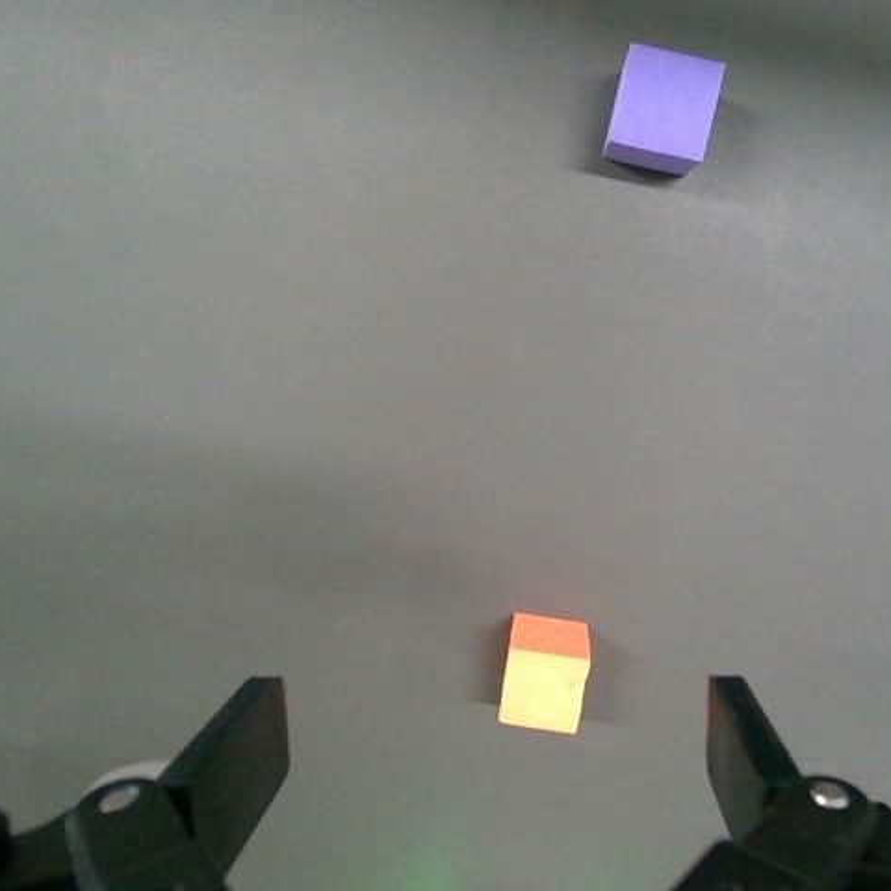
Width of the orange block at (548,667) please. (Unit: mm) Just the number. 58
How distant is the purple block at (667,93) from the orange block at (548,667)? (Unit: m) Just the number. 0.397
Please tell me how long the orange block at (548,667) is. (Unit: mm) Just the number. 83
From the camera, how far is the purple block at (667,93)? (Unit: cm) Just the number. 45.3
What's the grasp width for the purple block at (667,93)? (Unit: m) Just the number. 0.061
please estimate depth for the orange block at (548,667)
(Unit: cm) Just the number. 52.2
